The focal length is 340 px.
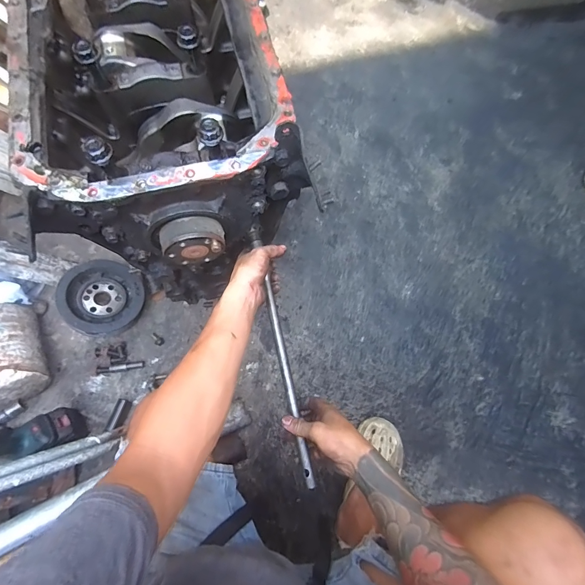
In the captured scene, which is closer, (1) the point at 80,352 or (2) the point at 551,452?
(2) the point at 551,452

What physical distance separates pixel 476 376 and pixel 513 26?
4.650 feet

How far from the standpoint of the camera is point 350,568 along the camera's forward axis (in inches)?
16.91

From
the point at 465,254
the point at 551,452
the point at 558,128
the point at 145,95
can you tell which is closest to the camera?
the point at 145,95

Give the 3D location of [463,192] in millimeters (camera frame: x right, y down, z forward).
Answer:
(519, -303, 1027)

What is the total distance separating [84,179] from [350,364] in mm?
662

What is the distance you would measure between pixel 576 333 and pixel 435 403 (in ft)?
1.345

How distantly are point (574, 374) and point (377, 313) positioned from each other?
47.9 cm

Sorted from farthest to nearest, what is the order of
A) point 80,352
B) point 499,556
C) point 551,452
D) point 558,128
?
point 558,128 > point 80,352 > point 551,452 > point 499,556

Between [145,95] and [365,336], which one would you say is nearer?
[145,95]

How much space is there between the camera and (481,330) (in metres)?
0.857

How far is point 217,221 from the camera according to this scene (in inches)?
19.89

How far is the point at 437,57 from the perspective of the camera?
4.086 feet

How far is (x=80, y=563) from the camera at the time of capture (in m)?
0.225

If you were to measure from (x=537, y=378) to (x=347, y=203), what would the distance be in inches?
26.12

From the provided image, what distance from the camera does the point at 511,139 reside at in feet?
3.610

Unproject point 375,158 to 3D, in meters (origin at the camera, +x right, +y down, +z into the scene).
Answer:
(0.265, -0.427, 1.079)

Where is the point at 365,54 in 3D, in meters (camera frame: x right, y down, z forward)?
(0.271, -0.890, 1.262)

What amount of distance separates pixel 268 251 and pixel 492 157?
94.4 centimetres

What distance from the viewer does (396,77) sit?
1205mm

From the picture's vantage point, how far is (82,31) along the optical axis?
575mm

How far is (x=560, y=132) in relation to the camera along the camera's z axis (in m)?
1.110

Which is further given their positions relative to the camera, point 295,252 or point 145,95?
point 295,252
